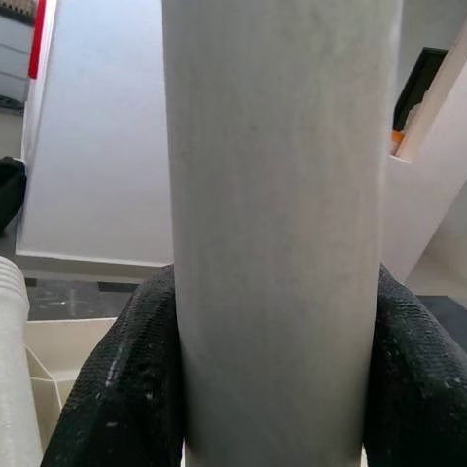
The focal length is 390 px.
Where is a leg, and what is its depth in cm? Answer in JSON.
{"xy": [274, 223], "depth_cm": 5.5}
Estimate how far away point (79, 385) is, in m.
0.06
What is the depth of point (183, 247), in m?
0.06
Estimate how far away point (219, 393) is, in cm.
6.4
